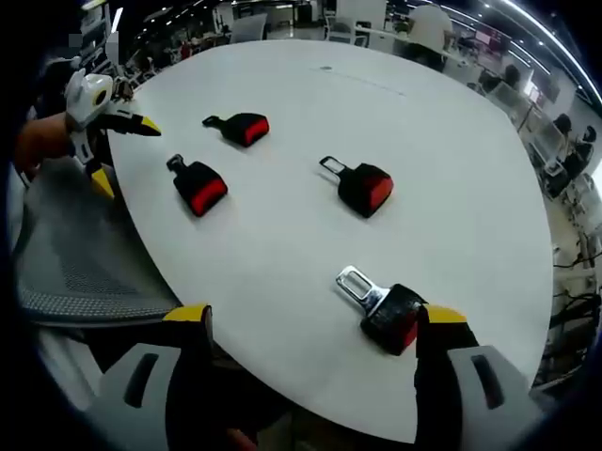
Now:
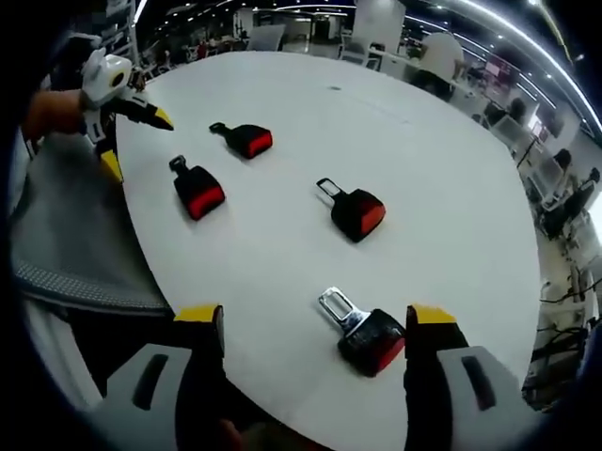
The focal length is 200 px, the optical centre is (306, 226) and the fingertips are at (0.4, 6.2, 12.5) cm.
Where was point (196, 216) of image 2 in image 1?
[199, 212]
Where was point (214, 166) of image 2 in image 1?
[213, 159]
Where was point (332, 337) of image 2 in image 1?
[354, 318]
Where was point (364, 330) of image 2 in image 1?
[386, 307]
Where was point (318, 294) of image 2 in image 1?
[335, 275]
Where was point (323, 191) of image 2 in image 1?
[327, 169]
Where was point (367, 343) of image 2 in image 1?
[391, 321]
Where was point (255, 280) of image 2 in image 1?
[267, 268]
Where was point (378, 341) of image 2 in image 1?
[401, 317]
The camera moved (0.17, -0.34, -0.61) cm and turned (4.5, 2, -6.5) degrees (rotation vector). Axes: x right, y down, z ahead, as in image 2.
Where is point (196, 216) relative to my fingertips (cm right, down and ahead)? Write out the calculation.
Match in image 1: (199, 212)
Lens distortion: too large to triangulate
Estimated depth ≈ 20.5 cm
Right of the camera ≈ -12.8 cm
Down from the camera ≈ -1.1 cm
From the fingertips = (right, down, depth) - fingertips = (-12.8, -1.1, 20.5) - (0.4, 6.2, 12.5) = (-13.2, -7.3, 8.0) cm
Is that point where the fingertips would close? no
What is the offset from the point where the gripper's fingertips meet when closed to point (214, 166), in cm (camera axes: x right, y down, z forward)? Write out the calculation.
Match in image 1: (213, 159)
Lens distortion: too large to triangulate
Estimated depth ≈ 27.2 cm
Right of the camera ≈ -14.0 cm
Down from the camera ≈ -9.1 cm
From the fingertips = (right, down, depth) - fingertips = (-14.0, -9.1, 27.2) - (0.4, 6.2, 12.5) = (-14.4, -15.3, 14.7) cm
Is that point where the fingertips would close? no
